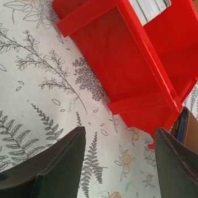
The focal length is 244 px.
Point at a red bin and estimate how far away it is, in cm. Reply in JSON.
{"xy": [138, 49], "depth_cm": 19.3}
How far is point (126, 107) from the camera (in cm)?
23.4
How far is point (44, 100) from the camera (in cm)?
20.4
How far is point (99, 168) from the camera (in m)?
0.23
